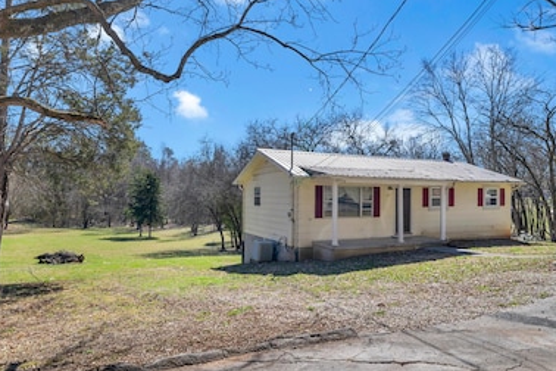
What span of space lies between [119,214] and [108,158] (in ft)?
167

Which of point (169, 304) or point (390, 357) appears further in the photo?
point (169, 304)

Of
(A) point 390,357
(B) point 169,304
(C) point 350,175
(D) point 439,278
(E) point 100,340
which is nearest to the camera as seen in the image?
(A) point 390,357

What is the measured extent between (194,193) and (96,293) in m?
27.3

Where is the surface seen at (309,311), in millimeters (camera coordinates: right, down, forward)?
(468, 1838, 6341)

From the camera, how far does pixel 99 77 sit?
9.20 meters

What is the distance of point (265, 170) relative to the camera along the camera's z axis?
675 inches

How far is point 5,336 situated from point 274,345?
3.35 metres

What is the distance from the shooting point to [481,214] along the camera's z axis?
57.0 feet

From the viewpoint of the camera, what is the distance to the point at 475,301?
6582 mm

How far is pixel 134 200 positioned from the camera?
43505 millimetres

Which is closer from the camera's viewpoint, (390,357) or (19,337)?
(390,357)

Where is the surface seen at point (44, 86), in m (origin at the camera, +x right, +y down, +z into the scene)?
(-5.25, -2.23, 10.27)

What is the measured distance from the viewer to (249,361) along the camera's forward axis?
4.03m

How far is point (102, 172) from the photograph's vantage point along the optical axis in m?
12.8

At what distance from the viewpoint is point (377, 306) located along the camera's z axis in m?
6.49

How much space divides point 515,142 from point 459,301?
84.7 ft

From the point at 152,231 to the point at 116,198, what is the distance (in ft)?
37.6

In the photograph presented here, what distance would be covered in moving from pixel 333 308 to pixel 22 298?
6.81m

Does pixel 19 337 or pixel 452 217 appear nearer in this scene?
pixel 19 337

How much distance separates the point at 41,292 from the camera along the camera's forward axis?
10543mm

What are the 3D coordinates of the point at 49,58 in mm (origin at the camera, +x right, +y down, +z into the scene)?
(-4953, -2749, 9897)

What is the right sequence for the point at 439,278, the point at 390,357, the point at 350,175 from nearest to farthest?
the point at 390,357 → the point at 439,278 → the point at 350,175
